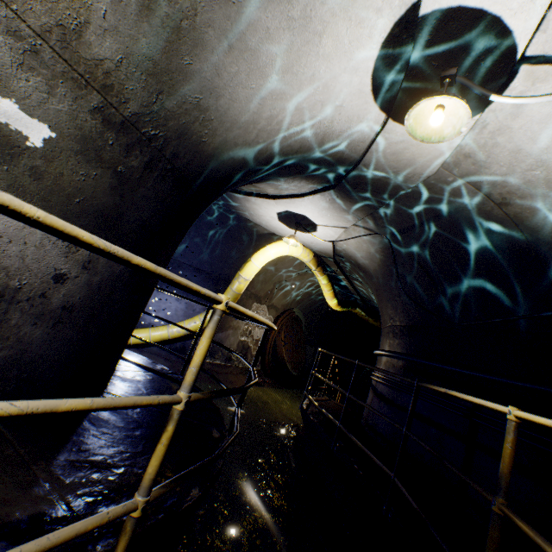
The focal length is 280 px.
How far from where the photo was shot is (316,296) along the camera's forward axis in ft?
39.9

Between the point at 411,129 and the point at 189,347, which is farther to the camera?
the point at 189,347

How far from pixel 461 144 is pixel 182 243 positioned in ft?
23.3

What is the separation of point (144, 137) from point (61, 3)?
0.78m

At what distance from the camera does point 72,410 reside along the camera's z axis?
2.87 ft

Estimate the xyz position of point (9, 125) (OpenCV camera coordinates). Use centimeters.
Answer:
(-153, -87, 159)

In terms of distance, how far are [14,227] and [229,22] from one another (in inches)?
81.0

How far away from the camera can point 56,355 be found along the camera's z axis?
2117 mm

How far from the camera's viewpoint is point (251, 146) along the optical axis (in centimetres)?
304

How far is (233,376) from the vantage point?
9195mm

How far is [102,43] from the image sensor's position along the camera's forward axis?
175cm

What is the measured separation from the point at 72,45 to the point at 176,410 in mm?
2196

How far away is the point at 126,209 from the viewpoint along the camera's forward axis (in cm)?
228

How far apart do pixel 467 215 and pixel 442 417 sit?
9.71 ft

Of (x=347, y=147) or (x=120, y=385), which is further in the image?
(x=347, y=147)

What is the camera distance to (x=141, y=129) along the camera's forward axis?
2148 mm

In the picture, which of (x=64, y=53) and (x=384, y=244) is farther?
(x=384, y=244)

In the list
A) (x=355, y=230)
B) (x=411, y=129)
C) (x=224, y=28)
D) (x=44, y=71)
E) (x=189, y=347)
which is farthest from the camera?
(x=189, y=347)

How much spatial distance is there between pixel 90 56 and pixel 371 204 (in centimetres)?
405

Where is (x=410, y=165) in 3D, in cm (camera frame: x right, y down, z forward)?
(172, -142, 353)

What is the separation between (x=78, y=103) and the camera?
180 centimetres

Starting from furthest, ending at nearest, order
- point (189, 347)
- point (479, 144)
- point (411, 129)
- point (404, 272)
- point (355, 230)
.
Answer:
point (189, 347)
point (355, 230)
point (404, 272)
point (479, 144)
point (411, 129)

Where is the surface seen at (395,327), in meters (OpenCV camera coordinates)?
(2.51, 1.08, 5.79)
